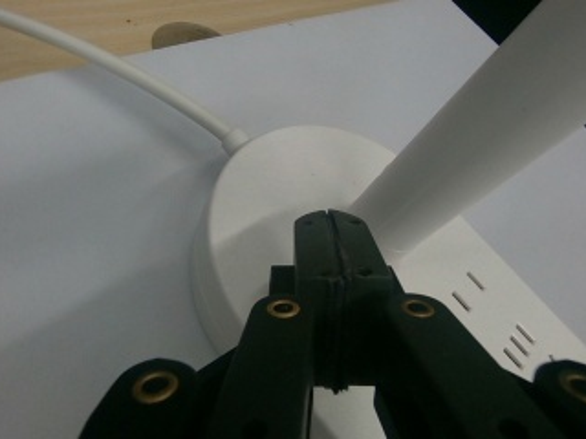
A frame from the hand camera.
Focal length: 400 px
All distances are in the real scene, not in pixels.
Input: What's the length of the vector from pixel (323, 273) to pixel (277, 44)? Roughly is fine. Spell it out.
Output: eighteen centimetres
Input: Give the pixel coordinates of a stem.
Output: (495, 128)
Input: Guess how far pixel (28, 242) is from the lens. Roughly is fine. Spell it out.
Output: twelve centimetres
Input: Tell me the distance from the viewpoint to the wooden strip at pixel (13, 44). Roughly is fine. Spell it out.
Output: eighteen centimetres
